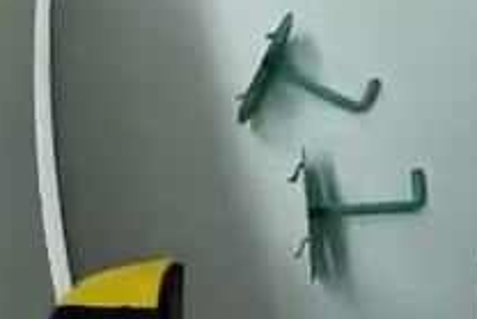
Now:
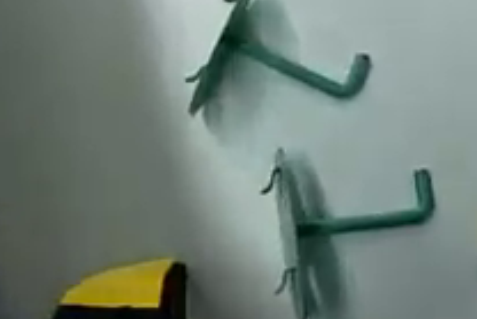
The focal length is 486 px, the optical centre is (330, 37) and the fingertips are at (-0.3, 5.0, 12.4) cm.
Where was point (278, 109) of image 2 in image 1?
[307, 120]
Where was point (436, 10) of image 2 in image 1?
[439, 40]
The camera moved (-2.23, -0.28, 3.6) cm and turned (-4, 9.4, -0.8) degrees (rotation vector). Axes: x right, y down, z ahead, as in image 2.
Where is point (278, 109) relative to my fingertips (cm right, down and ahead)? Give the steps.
In image 1: (307, 120)
Lens distortion: small
Corrected for the turn = (307, 120) rotated by (4, -9.4, 0.8) degrees = (225, 86)
Parallax in x = 225 - 278 = -53 px
Pixels from centre = 225 - 330 = -105 px
Depth = (focal length × move right - pixels from centre × move ahead) / parallax = (486 × (-2.23) - (-105) × 3.6) / (-53) = (-1083.78 - (-378)) / (-53) = -705.78 / (-53) = 13.3 cm
Right of the camera = (x - centre x) × depth / focal length = (278 - 330) × 13.3 / 486 = -1.4 cm
Down from the camera = (y - centre y) × depth / focal length = (109 - 37) × 13.3 / 486 = 2.0 cm
From the fingertips = (right, down, depth) - fingertips = (-1.4, 2.0, 13.3) - (-0.3, 5.0, 12.4) = (-1.1, -3.0, 0.9) cm
Between the fingers? no
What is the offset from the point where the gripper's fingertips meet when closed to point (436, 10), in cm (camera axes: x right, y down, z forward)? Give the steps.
In image 1: (439, 40)
Lens distortion: small
Corrected for the turn = (439, 40) rotated by (4, -9.4, 0.8) degrees = (358, 7)
Parallax in x = 358 - 436 = -78 px
Pixels from centre = 358 - 330 = 28 px
Depth = (focal length × move right - pixels from centre × move ahead) / parallax = (486 × (-2.23) - 28 × 3.6) / (-78) = (-1083.78 - 100.8) / (-78) = -1184.58 / (-78) = 15.2 cm
Right of the camera = (x - centre x) × depth / focal length = (436 - 330) × 15.2 / 486 = 3.3 cm
Down from the camera = (y - centre y) × depth / focal length = (10 - 37) × 15.2 / 486 = -0.8 cm
From the fingertips = (right, down, depth) - fingertips = (3.3, -0.8, 15.2) - (-0.3, 5.0, 12.4) = (3.6, -5.8, 2.8) cm
Between the fingers? no
